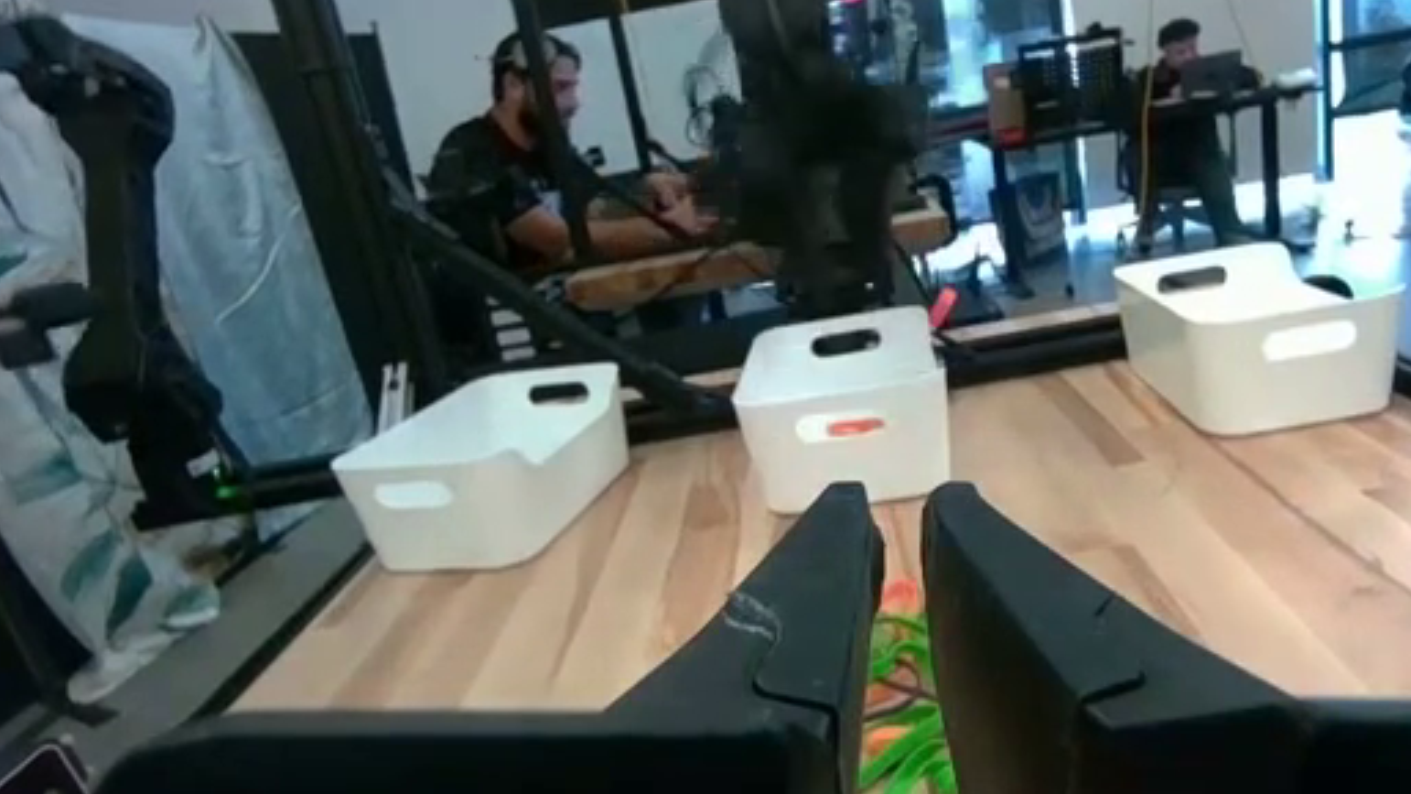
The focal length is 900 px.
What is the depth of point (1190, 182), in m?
3.54
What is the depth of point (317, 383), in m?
2.57
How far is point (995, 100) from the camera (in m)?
3.50
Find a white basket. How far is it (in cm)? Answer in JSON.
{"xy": [473, 482], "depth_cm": 56.8}
